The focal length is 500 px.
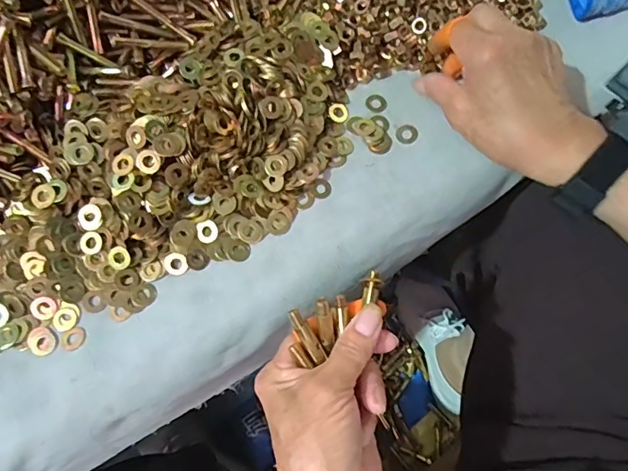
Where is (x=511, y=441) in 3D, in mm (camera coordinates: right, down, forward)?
(176, 184, 443)

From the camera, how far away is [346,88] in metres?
0.41

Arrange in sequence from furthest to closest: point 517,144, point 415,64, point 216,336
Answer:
point 415,64, point 216,336, point 517,144

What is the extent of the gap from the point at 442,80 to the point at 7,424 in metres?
0.39

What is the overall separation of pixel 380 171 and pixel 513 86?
0.11m

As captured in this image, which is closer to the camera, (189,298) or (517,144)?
(517,144)

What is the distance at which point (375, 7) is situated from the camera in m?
0.40

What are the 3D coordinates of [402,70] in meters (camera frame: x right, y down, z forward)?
(0.074, -0.139, 0.417)

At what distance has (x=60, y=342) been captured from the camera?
350mm

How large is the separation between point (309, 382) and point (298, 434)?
2.8 cm

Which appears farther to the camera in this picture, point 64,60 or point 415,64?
point 415,64

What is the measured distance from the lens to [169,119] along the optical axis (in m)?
0.36

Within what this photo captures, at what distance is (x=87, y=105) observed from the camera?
0.36m

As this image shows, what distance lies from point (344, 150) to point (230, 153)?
9.0 cm

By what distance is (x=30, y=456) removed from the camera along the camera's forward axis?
0.33 m

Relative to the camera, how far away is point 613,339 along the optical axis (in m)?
0.42

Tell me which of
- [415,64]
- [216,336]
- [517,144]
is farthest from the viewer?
[415,64]

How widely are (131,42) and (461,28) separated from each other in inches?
9.49

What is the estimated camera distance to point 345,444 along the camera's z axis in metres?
0.26

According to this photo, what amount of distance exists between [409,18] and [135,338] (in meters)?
0.33

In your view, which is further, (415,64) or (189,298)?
(415,64)

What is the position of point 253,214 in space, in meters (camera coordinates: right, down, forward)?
(-0.045, -0.016, 0.372)

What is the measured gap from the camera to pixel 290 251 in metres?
0.37
